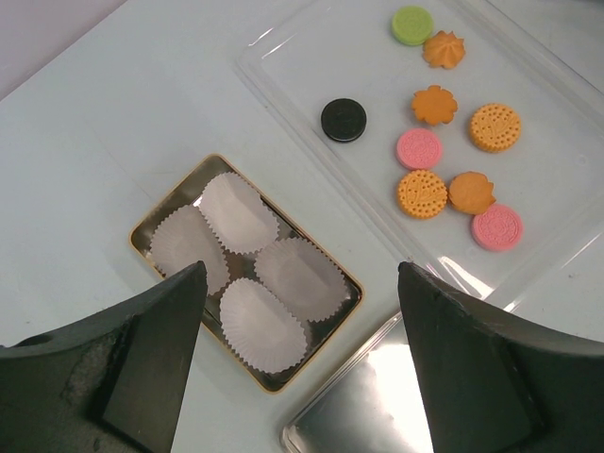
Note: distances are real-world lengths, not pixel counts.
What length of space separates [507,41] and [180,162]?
373 mm

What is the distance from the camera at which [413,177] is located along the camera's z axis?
1.163 feet

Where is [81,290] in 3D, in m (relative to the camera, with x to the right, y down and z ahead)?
(-0.225, 0.061, 0.369)

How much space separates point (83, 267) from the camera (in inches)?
14.72

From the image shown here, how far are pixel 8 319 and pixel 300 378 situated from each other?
299 mm

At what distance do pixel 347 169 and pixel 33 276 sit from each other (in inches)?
13.43

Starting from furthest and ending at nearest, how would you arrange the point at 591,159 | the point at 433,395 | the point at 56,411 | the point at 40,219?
the point at 40,219 → the point at 591,159 → the point at 433,395 → the point at 56,411

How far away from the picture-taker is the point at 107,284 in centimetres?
36.8

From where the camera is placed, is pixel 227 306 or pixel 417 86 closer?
pixel 227 306

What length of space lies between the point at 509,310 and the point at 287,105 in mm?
298

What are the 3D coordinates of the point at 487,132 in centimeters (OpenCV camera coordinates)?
(17.9, -9.5, 35.9)

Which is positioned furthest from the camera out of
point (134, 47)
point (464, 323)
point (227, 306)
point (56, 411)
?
point (134, 47)

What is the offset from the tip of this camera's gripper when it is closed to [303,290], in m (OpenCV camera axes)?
(0.000, 0.039, 0.194)

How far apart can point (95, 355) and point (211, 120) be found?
363 millimetres

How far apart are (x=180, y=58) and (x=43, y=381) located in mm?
435

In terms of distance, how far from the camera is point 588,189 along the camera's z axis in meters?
0.35

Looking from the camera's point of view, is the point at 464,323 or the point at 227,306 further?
the point at 227,306

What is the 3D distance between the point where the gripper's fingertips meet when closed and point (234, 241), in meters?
0.20

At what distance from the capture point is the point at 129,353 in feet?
0.28

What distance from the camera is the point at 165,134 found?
400mm

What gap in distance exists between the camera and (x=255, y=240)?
339 mm

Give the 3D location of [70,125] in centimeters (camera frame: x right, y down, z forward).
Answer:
(-26.5, -11.8, 41.2)

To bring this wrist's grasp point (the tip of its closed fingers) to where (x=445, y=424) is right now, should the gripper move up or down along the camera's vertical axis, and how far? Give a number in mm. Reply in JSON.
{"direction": "down", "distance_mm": 36}

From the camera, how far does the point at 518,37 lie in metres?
0.39

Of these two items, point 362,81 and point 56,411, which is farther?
point 362,81

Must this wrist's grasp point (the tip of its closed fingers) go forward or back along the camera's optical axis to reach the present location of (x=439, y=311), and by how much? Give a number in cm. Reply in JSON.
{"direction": "back", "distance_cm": 4.5}

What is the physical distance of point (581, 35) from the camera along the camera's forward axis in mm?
386
